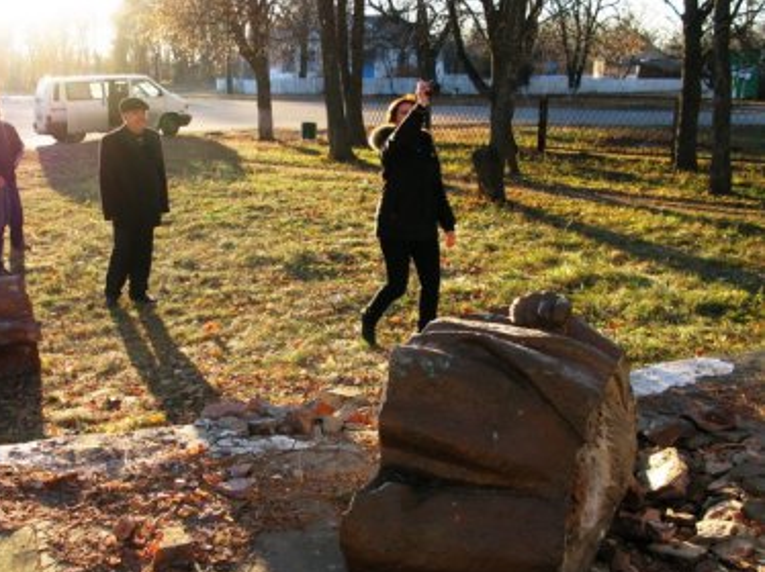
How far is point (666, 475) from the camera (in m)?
3.941
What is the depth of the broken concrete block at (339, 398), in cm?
550.0
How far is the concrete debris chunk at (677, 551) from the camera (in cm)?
341.8
